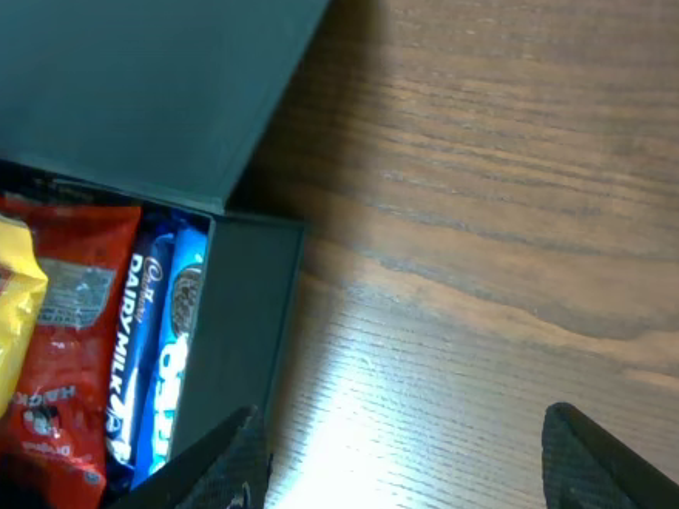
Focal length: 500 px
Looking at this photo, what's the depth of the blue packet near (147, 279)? 24.4 cm
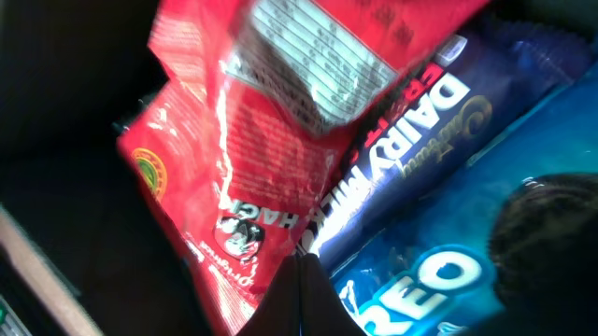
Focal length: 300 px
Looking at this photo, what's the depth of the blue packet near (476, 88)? 8.8 cm
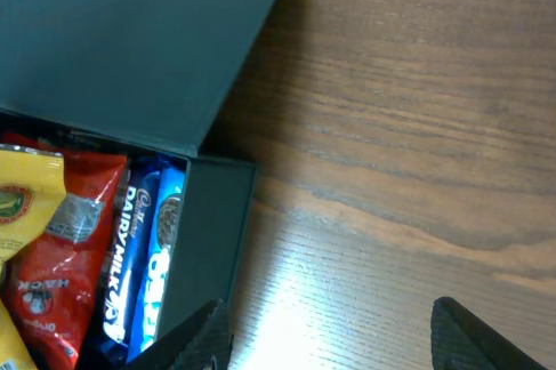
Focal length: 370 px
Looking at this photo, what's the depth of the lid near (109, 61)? 21.6 cm
